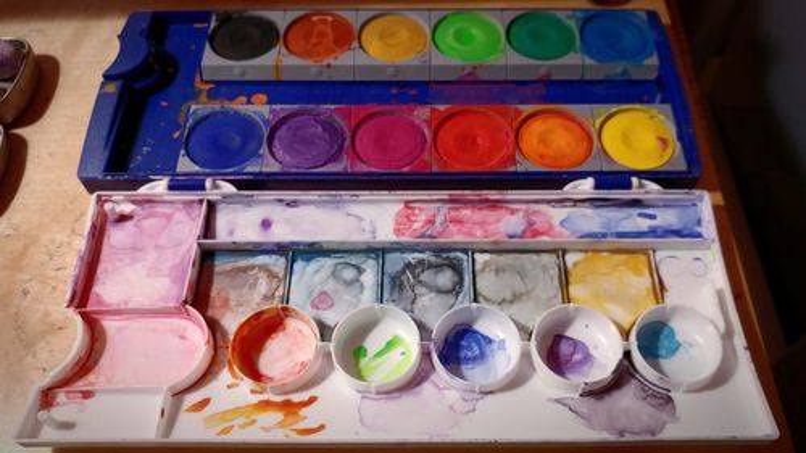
the purple paint pan located at column 308, row 137 depth (from camera) - 44.4 centimetres.
greater camera distance (the white plastic palette, the blue plastic paint box) - The blue plastic paint box.
depth to the pink paint pan located at column 390, row 139 - 44.3 centimetres.
lens-to-spot at pixel column 577, row 141 distance - 44.4 centimetres.
range to the spot at pixel column 648, row 65 - 46.3 centimetres.
the spot at pixel column 415, row 236 observed depth - 41.1 centimetres.
the spot at pixel column 287, row 107 distance from lens - 45.4 centimetres.
